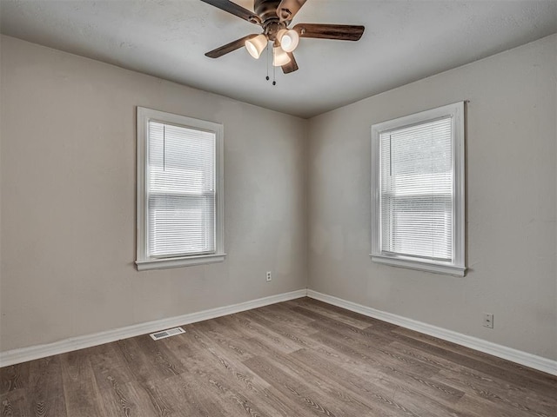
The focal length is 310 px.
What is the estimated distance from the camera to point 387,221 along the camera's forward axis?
11.6ft

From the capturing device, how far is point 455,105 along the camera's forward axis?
2.91 metres

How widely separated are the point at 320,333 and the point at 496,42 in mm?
2975

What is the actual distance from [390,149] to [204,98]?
7.11 ft

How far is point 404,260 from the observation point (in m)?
3.32

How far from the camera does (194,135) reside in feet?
11.3

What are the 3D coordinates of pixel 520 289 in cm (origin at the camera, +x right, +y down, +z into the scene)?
(196, 66, 254)

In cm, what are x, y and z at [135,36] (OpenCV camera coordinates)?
(-112, -135, 245)

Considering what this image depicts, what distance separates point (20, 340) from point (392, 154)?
384cm

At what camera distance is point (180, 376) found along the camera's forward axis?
2318 mm

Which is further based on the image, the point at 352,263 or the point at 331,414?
the point at 352,263

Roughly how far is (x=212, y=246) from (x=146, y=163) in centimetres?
116

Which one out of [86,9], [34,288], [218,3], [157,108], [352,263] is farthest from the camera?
[352,263]

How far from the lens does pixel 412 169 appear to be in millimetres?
3283

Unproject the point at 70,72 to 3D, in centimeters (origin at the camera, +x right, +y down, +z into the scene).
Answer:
(-182, -119, 274)

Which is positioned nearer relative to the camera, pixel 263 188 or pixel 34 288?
pixel 34 288

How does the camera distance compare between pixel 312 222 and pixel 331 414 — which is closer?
pixel 331 414

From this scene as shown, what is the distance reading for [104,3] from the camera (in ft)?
6.80

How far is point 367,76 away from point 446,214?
1.56 m

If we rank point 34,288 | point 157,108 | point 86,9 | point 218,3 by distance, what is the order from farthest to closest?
point 157,108, point 34,288, point 86,9, point 218,3

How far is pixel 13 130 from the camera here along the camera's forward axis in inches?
97.8

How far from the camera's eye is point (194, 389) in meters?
2.16

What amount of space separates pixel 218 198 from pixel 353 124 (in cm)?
190
